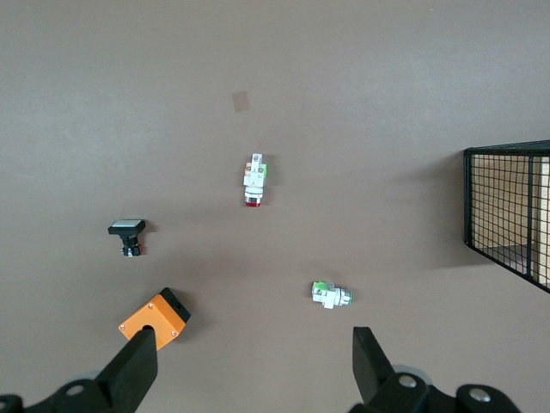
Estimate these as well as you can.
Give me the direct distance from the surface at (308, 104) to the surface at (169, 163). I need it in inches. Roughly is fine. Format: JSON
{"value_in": 10}

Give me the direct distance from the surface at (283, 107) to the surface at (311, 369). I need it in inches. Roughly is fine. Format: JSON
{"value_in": 18}

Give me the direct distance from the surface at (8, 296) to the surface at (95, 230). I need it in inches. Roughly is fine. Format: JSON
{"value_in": 9}

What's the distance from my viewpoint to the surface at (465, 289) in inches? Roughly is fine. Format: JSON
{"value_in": 22}

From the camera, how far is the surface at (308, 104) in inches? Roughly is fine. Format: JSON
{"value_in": 21}

